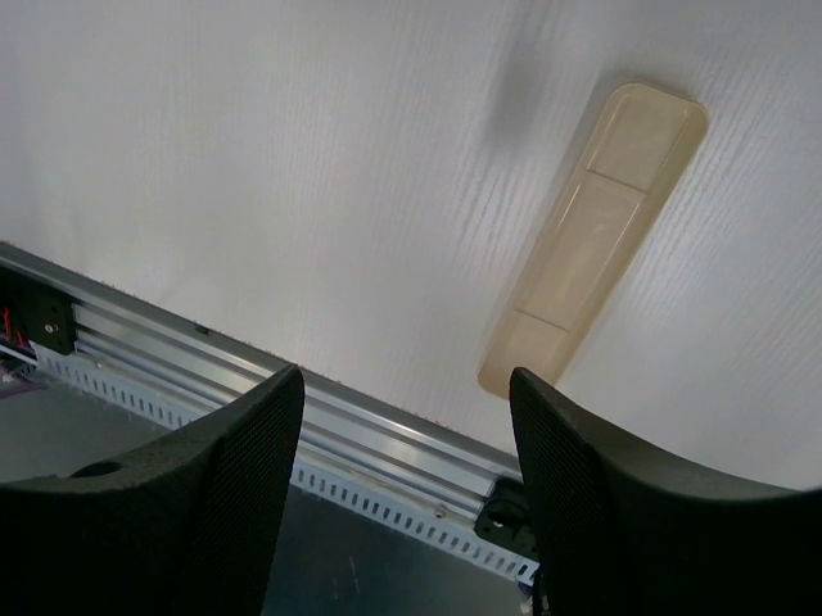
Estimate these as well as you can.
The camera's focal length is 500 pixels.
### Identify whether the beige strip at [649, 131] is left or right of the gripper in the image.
right

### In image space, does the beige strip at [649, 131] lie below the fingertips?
no

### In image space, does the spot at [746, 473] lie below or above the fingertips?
below

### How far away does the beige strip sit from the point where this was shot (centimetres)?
24.9

